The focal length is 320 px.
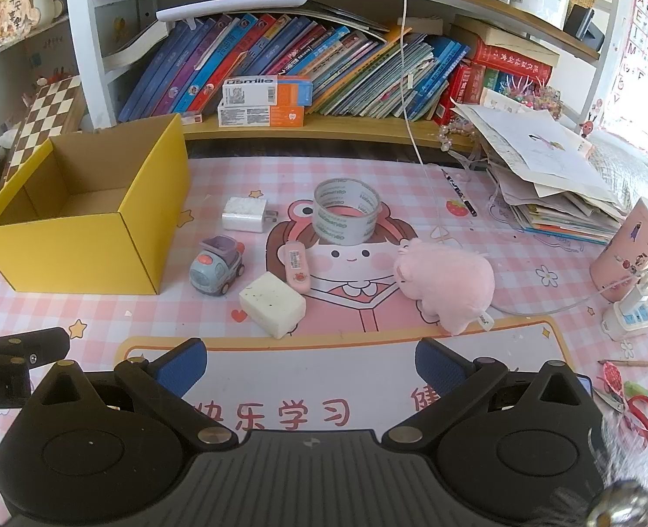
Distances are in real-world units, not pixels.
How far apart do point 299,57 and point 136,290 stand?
1.430 ft

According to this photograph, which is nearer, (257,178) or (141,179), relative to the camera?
(141,179)

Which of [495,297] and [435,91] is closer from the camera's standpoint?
[495,297]

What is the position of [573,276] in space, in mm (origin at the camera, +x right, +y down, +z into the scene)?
(392, 21, 398)

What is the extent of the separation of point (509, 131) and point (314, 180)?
31.6 cm

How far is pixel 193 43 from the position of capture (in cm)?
42.4

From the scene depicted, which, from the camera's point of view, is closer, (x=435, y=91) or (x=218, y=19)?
(x=218, y=19)

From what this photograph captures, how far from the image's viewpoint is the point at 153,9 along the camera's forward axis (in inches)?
18.46

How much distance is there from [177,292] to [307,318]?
0.143 meters

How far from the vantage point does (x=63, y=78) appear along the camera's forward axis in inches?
15.56

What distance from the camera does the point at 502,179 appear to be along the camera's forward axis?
43.9 centimetres

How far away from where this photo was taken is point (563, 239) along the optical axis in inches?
17.88

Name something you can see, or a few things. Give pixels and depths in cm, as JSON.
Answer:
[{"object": "yellow box", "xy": [73, 252], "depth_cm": 25.2}, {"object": "sponge block", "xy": [272, 304], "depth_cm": 29.3}]

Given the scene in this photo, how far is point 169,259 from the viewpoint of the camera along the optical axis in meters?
0.353

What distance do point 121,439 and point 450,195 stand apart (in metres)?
0.525

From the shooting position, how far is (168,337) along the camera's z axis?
0.287 metres

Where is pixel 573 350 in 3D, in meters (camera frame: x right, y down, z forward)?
(0.322, 0.110, 0.313)

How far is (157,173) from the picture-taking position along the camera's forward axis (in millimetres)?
314
